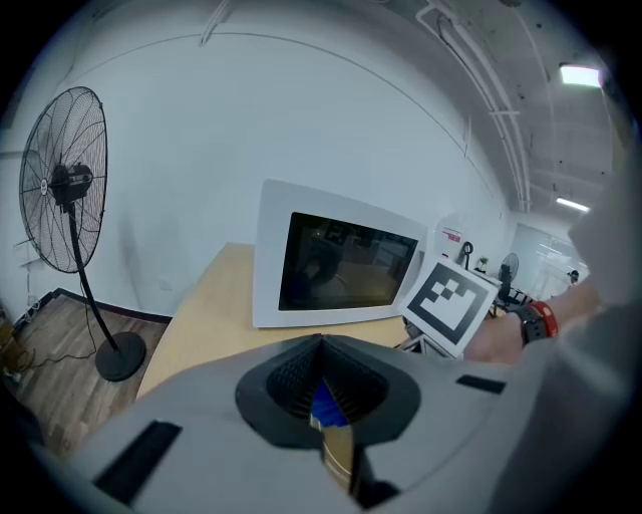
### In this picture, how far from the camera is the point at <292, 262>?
I'd say 22.5 cm.

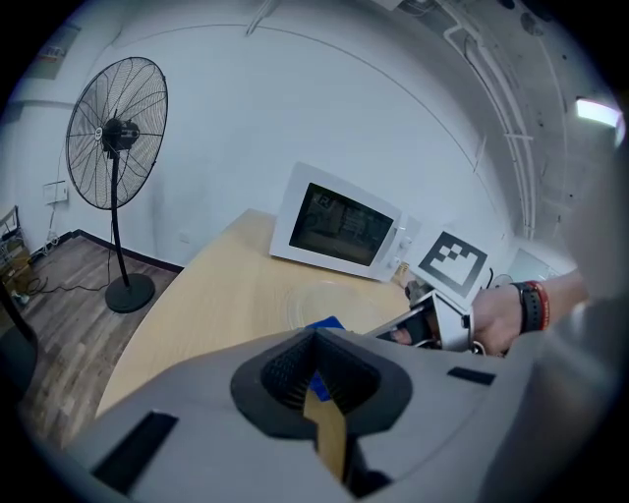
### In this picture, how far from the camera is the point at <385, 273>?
I'd say 49.5 cm.

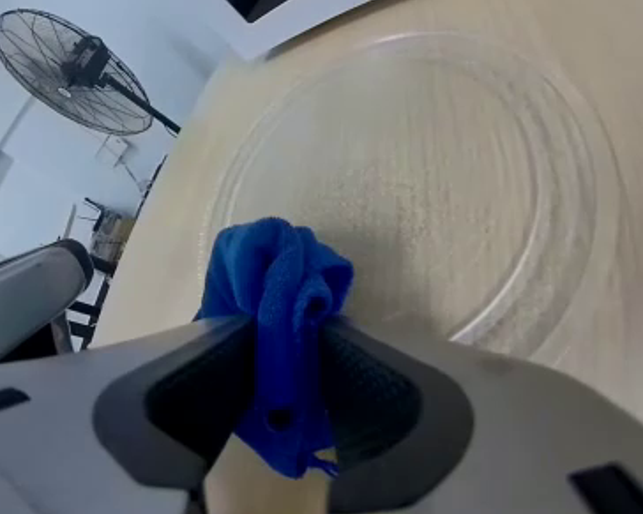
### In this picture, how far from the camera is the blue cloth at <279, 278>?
I'd say 10.7 cm.

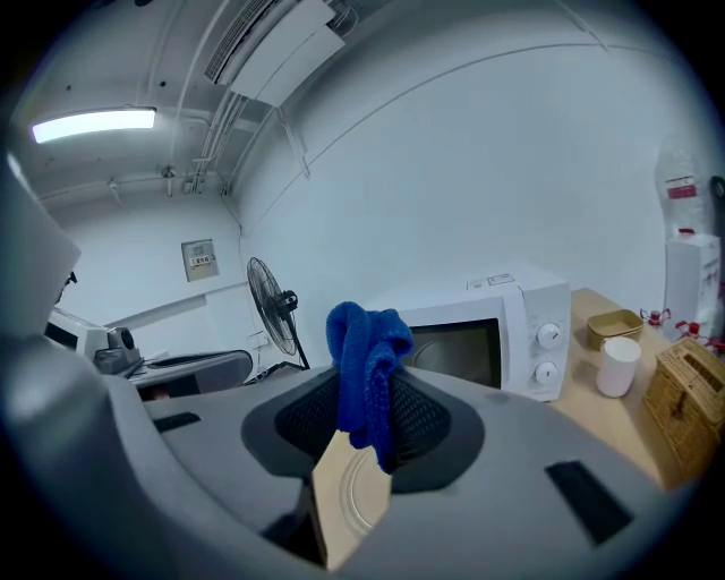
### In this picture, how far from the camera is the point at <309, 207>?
I'd say 146.4 cm.

